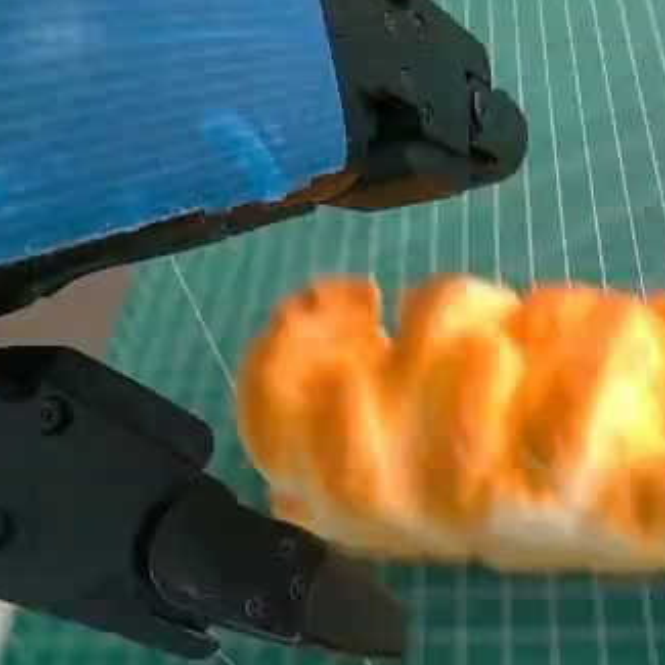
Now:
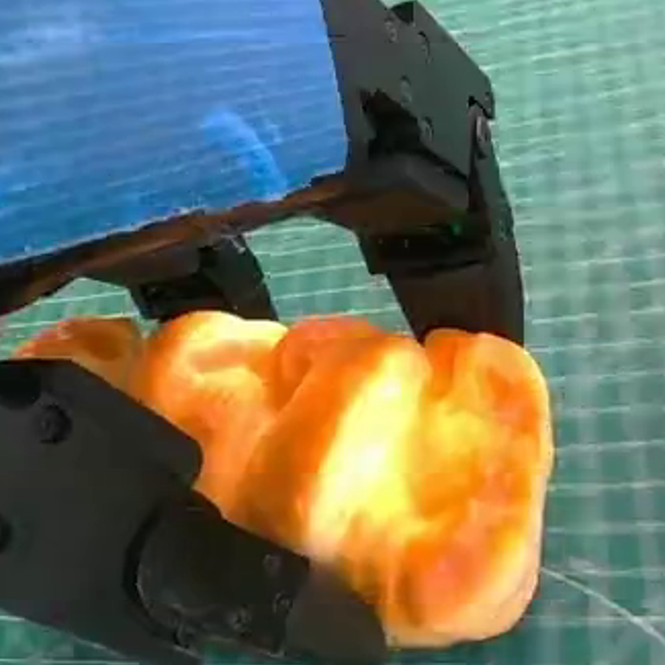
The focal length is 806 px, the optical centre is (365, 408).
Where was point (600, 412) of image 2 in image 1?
out of view
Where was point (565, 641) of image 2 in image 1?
out of view
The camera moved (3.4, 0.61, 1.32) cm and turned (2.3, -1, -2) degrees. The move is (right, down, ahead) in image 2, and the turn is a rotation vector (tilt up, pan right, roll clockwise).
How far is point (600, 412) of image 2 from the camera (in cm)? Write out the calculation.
Same point in image 1: out of view, so can't triangulate
Estimated depth: about 16.9 cm
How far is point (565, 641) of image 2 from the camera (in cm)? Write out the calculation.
Same point in image 1: out of view, so can't triangulate
Estimated depth: about 14.1 cm
